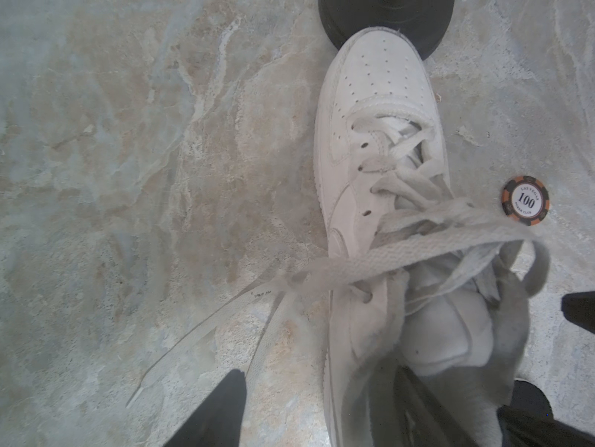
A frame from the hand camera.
claw tip to the white sneaker located at column 368, row 197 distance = 7.7cm
lateral correction for the poker chip = right
the poker chip ahead of fingertips along the gripper's pointing direction = 13.3cm
Own-frame vertical end effector shift toward the poker chip = up
